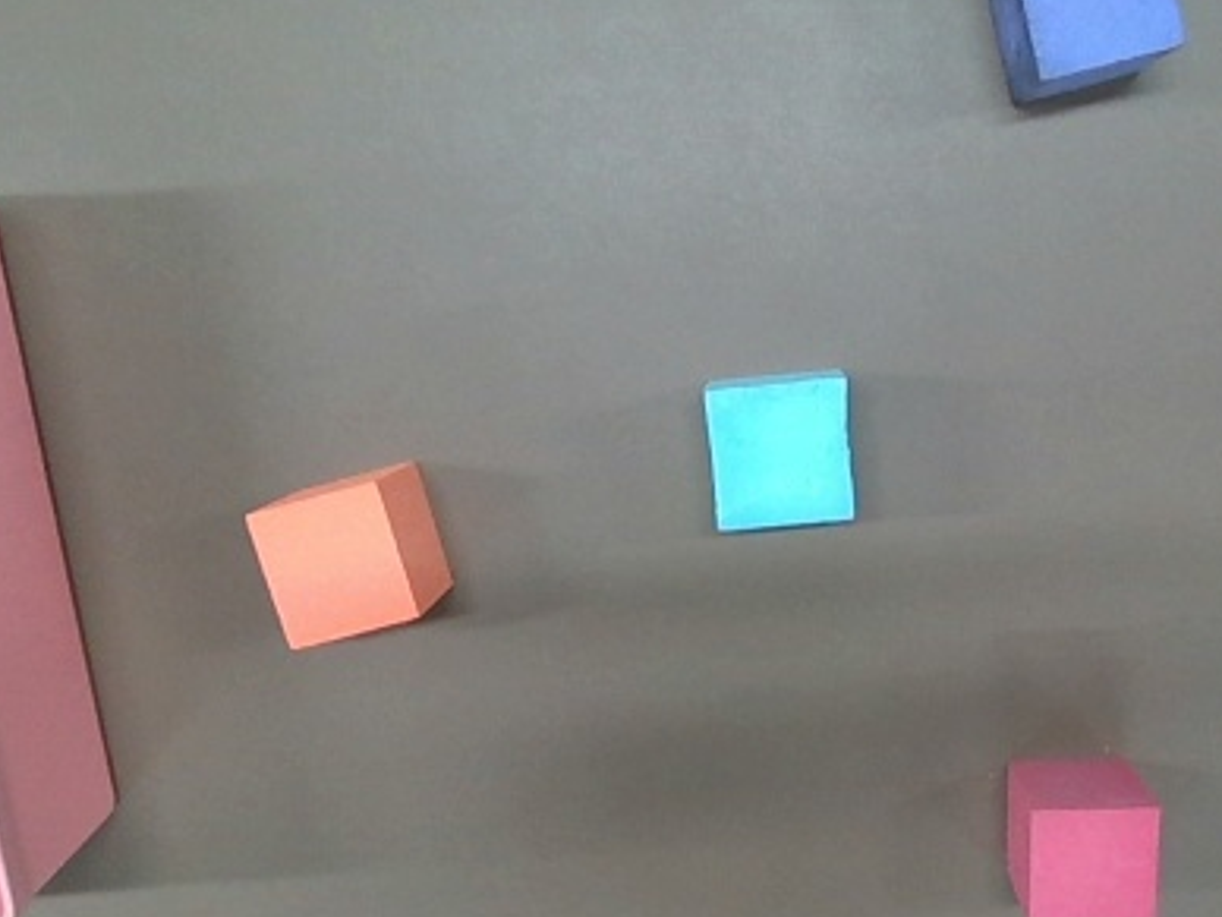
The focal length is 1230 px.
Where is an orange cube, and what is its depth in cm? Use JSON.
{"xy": [354, 556], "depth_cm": 51.9}
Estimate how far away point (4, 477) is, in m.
0.531
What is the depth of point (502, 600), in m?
0.585
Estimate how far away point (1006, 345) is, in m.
0.560
